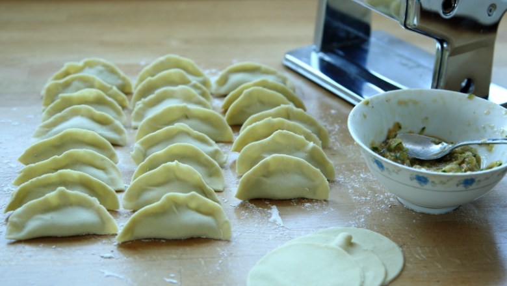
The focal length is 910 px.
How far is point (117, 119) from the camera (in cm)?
86.1
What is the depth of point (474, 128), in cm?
76.7
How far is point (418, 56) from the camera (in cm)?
97.4
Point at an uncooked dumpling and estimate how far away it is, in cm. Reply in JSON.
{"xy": [66, 182], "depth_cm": 72.9}
